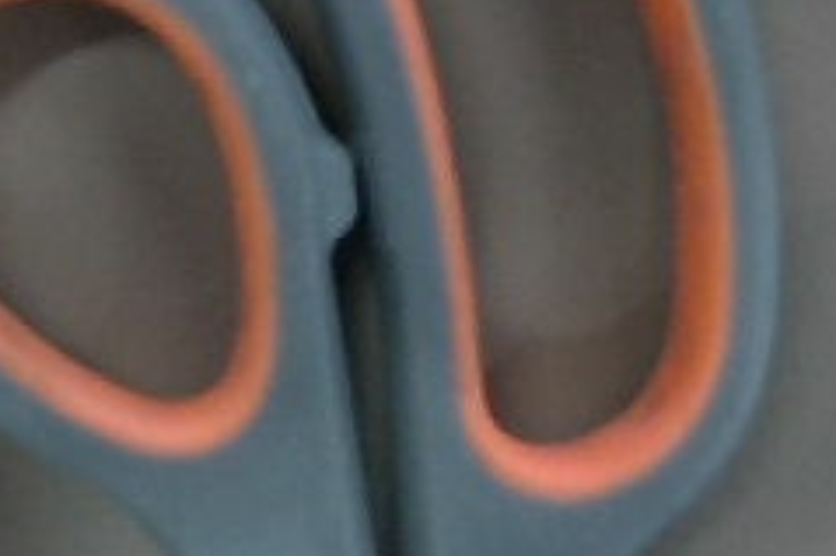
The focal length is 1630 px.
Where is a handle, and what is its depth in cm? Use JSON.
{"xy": [522, 529], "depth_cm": 13.9}
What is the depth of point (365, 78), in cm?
13.7
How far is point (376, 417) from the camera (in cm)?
14.2
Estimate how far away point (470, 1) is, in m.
0.14
